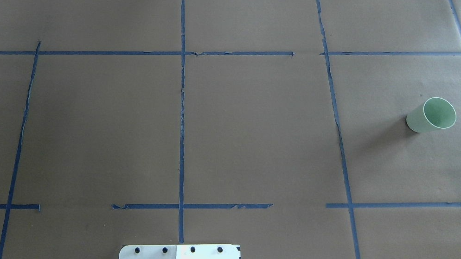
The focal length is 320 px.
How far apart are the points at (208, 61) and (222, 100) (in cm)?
11.8
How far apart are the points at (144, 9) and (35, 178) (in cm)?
53.3
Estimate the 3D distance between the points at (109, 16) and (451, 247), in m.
1.020
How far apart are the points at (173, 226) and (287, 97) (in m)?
0.429
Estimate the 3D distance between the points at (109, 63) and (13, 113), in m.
0.271
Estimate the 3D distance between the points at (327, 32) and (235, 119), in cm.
37.9
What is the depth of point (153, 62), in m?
0.884
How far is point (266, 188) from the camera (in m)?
0.769
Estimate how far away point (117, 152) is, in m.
0.796
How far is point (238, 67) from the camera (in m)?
0.882
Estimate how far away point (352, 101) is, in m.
0.853
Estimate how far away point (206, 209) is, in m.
0.753
